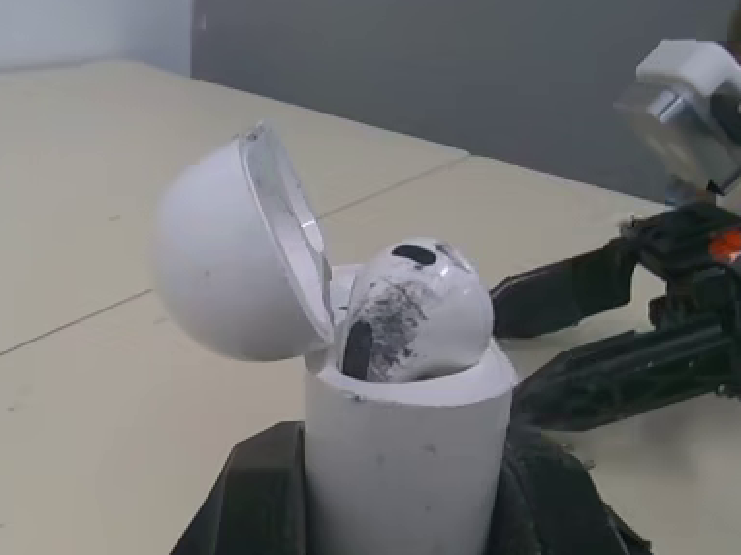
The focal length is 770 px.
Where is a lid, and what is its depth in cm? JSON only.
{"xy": [239, 264], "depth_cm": 7.1}
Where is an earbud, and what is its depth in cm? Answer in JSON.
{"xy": [421, 303], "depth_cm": 7.1}
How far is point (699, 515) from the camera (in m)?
0.242
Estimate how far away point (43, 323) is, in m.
0.304
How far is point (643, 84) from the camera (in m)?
0.235
